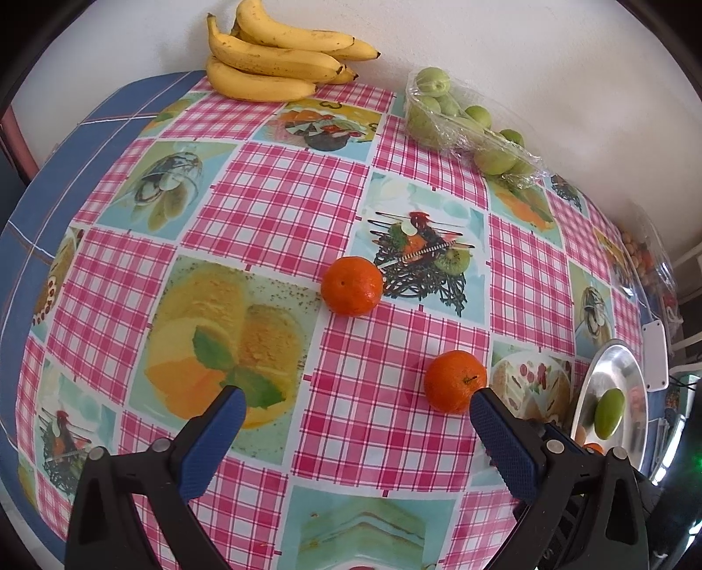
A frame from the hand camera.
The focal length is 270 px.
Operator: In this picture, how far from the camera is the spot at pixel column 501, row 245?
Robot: 22.5 cm
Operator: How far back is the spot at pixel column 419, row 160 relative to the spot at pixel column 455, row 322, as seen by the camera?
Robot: 5.0 cm
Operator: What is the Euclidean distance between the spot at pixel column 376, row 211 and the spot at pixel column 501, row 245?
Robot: 12.4 cm
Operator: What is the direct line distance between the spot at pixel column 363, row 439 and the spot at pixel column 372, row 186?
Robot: 19.7 cm
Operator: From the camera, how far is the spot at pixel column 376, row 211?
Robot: 20.8 cm
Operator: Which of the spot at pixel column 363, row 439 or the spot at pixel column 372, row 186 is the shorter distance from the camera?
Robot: the spot at pixel column 363, row 439
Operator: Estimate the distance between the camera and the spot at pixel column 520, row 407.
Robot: 17.9 cm
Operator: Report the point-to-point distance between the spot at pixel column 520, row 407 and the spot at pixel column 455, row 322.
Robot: 9.4 cm
